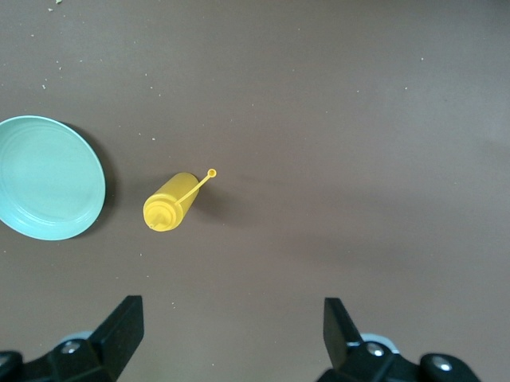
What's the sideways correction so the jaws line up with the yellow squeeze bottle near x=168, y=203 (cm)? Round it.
left by 9 centimeters

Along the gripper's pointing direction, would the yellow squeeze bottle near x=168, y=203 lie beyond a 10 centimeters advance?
yes

